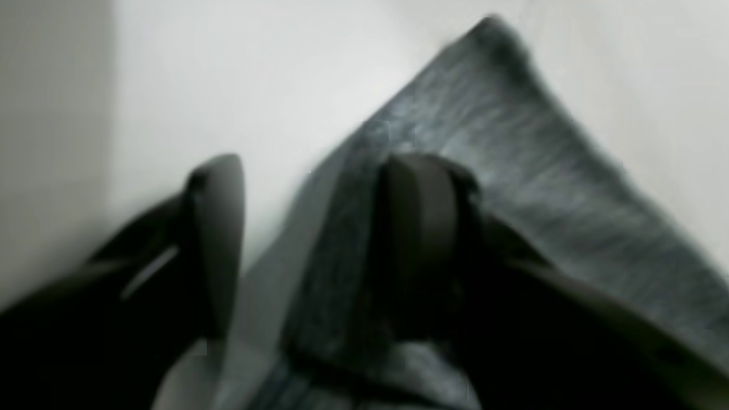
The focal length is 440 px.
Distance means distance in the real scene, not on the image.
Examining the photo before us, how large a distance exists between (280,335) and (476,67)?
11.9 cm

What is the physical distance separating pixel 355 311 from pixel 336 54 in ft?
0.277

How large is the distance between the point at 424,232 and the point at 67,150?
0.094 m

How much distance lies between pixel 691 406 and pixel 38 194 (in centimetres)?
13.2

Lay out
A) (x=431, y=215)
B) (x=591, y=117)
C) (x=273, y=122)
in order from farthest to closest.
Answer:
(x=591, y=117), (x=273, y=122), (x=431, y=215)

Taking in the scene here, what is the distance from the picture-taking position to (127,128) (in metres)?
0.117

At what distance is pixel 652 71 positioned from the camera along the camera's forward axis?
209mm

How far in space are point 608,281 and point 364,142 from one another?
0.104 m

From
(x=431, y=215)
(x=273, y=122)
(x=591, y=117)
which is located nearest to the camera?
(x=431, y=215)

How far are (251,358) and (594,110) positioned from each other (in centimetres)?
16.2

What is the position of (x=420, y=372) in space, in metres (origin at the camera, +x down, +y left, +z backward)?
(0.045, -0.014, -0.119)

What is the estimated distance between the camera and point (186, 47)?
5.07 inches

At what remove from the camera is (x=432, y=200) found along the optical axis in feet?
0.301

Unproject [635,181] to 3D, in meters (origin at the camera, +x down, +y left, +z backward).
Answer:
(-0.009, -0.106, -0.186)

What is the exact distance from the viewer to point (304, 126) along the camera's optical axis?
0.449 ft

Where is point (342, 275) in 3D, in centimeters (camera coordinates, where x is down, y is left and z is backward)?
(2.0, 0.6, -12.3)

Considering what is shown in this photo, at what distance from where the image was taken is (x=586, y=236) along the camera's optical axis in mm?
170

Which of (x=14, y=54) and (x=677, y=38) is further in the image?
(x=677, y=38)

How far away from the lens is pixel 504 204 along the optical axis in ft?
0.538

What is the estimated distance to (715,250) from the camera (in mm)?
195

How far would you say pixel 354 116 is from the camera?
5.67 inches

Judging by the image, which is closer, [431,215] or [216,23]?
[431,215]
